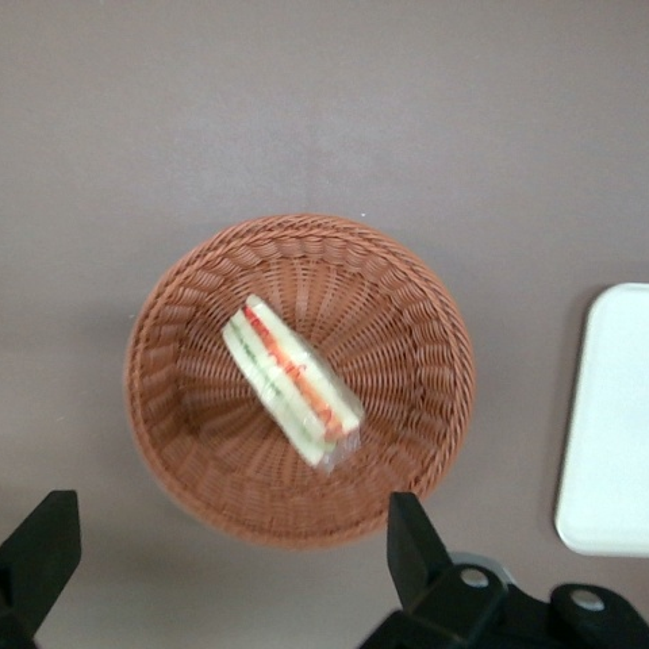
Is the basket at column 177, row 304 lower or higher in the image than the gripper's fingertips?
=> higher
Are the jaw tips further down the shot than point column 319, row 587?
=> no
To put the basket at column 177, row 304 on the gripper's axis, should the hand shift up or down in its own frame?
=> up
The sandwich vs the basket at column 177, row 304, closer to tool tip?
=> the sandwich
